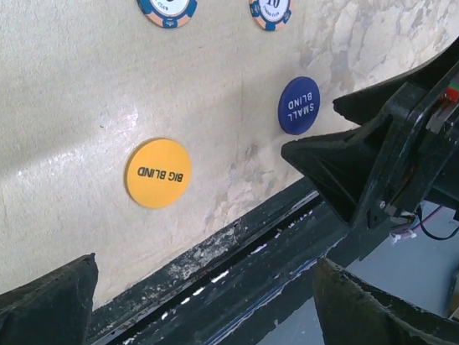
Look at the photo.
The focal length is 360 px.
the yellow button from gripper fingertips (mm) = 107
